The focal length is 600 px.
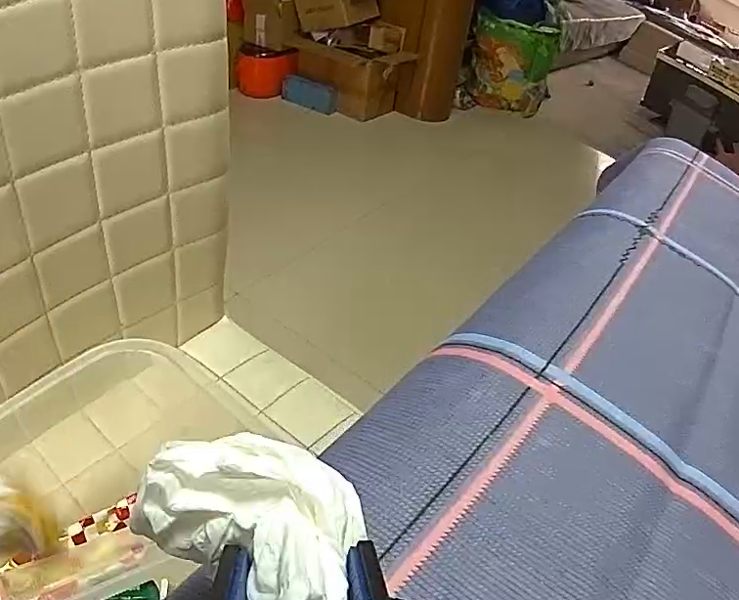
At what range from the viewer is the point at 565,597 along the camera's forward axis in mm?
150

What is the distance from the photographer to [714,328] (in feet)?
0.866

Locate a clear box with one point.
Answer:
[71,584]

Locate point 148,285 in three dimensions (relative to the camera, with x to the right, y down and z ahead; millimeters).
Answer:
(-196, -17, 514)

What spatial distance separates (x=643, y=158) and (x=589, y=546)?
358 mm

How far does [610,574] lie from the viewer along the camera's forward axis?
15.8 centimetres

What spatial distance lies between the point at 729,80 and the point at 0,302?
3261mm

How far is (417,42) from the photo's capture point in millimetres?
2050

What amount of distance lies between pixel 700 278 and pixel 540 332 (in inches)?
5.20

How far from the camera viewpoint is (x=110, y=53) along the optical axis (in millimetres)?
371

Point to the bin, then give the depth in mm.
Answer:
(101,355), 369 mm

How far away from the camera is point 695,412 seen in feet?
0.713

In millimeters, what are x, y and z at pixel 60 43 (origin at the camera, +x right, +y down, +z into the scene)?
(-197, -183, 340)

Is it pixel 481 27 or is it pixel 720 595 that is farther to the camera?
pixel 481 27

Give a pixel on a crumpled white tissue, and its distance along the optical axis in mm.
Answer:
(257, 497), 114 mm

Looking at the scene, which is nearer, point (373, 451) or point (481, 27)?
point (373, 451)

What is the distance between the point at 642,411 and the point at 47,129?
392mm

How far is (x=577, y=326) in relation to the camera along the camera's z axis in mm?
241

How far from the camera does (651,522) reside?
0.175 m

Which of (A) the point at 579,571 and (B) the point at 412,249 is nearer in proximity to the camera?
(A) the point at 579,571
